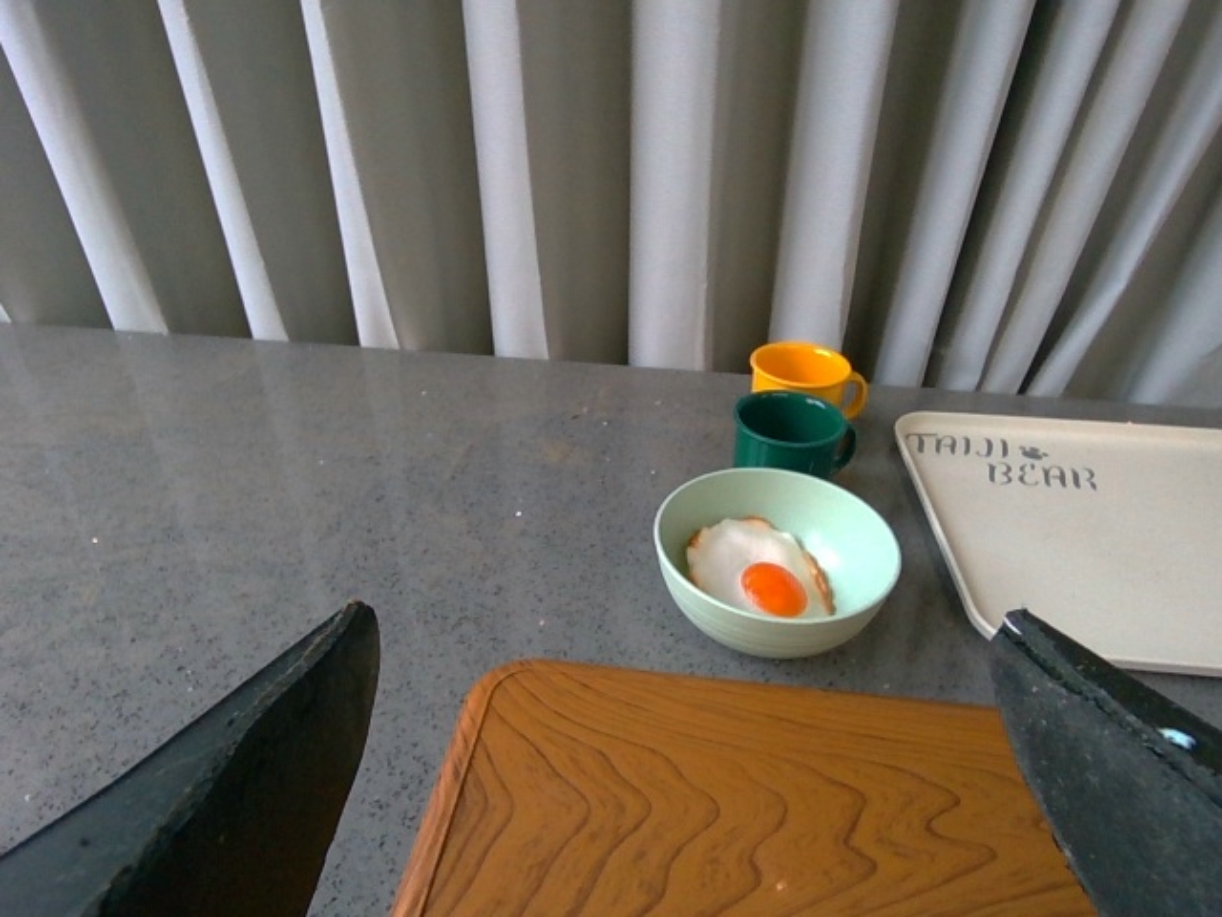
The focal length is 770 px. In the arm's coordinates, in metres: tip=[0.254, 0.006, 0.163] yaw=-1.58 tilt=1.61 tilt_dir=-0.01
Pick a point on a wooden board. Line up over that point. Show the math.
Wooden board: at (600, 791)
Spot straight below the gripper: below the picture
Gap right in the picture ≈ -0.007 m
Gap up in the picture ≈ 0.140 m
Picture right, in the arm's axes = (cos(yaw), sin(yaw)) = (cos(-1.58), sin(-1.58)) = (-0.009, -1.000)
Picture up, in the arm's axes = (-sin(yaw), cos(yaw)) = (1.000, -0.009)
Move = gap right · picture right + gap up · picture up = -0.007 · (-0.009, -1.000) + 0.140 · (1.000, -0.009) = (0.140, 0.006) m
New position = tip + move = (0.254, 0.006) + (0.140, 0.006) = (0.394, 0.012) m
Length of the move = √(0.140² + 0.006²) = 0.140 m
Lined up already (within 0.02 m)? 0.140 ≥ 0.02, so no
